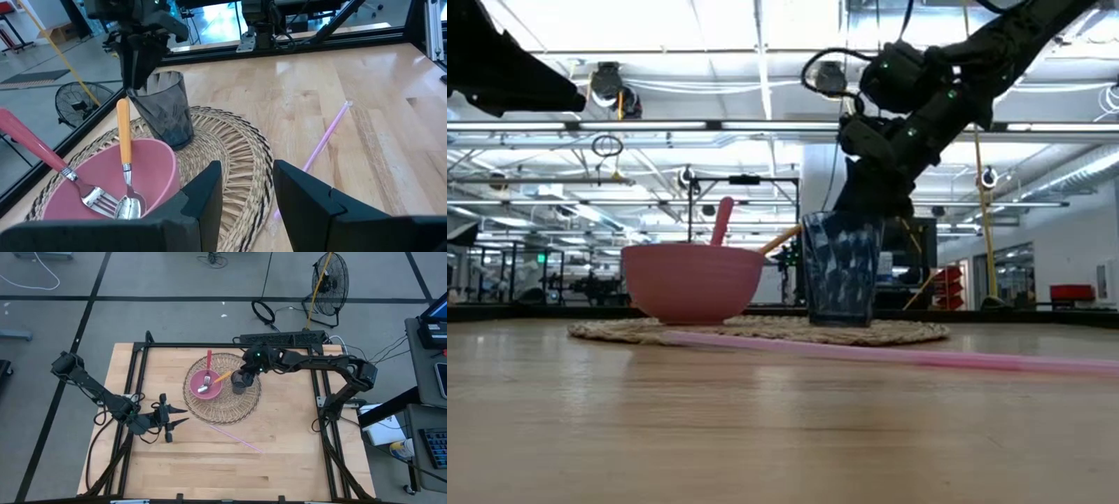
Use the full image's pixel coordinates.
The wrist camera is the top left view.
Question: Taking depth into account, what's the distance between the surface at (x=195, y=78) and the orange handle seen at (x=125, y=140), in millimeters? Format: JSON
Answer: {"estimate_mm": 360}

Question: For this photo, is the surface at (x=44, y=23) or the surface at (x=238, y=118) closer to the camera? Format: JSON
Answer: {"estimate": "surface at (x=238, y=118)"}

Question: Taking the orange handle seen at (x=125, y=140) as the reference, how far behind it is the surface at (x=422, y=71) in depth, in millimeters? Format: JSON
Answer: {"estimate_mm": 148}

Question: camera to the red handle seen at (x=35, y=142) distance pls
In millimeters, please. Format: JSON
Answer: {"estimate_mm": 261}

